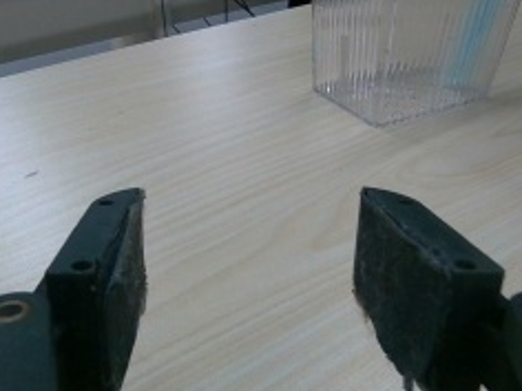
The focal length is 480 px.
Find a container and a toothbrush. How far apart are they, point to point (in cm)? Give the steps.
Container: pixel (397, 47), depth ~ 28.0 cm
Toothbrush: pixel (483, 14), depth ~ 28.9 cm
Offset in the image plane ~ 6.0 cm
Depth offset = 28.9 - 28.0 = 0.9 cm
Straight-line distance = sqrt(offset in the image plane**2 + depth offset**2) = sqrt(6.0**2 + 0.9**2) = 6.1 cm
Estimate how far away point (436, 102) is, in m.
0.317
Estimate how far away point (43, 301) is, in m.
0.070
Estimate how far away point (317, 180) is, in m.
0.268
